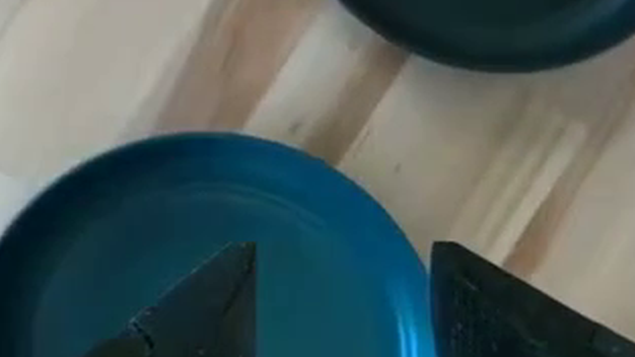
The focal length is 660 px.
The dark teal plate located at column 319, row 315 is how far from the camera (millimeters)? Return JSON.
=> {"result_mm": 290}
So how far away from us is point column 577, row 264 in this picture (millimeters)? Return JSON.
=> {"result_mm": 309}
Checking: how far is point column 280, row 128 from my camera right now (millimeters)? Return JSON.
=> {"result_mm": 293}
Estimate the distance from the camera to point column 343, row 211. Report lengths in millimeters. Return JSON.
=> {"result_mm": 275}
